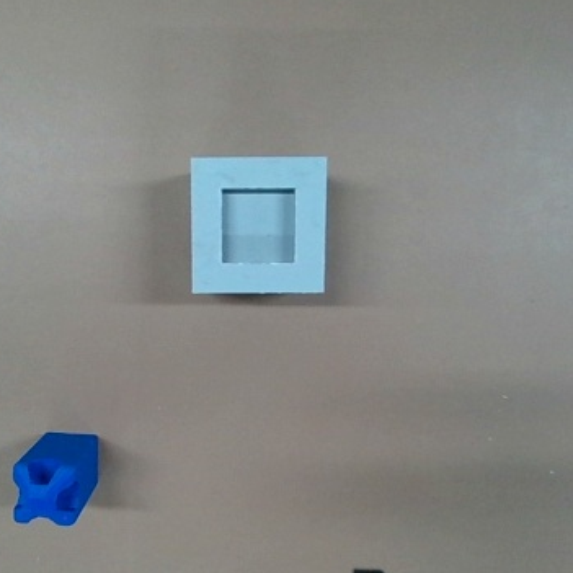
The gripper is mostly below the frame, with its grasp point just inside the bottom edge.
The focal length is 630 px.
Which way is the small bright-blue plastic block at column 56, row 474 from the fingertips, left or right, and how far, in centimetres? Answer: I'd say 10.9 cm to the left.
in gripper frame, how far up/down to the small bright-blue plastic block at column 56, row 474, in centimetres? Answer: Move the gripper 7.3 cm down.
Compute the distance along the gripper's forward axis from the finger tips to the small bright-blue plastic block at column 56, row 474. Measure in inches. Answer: That'd be 11.5 in.
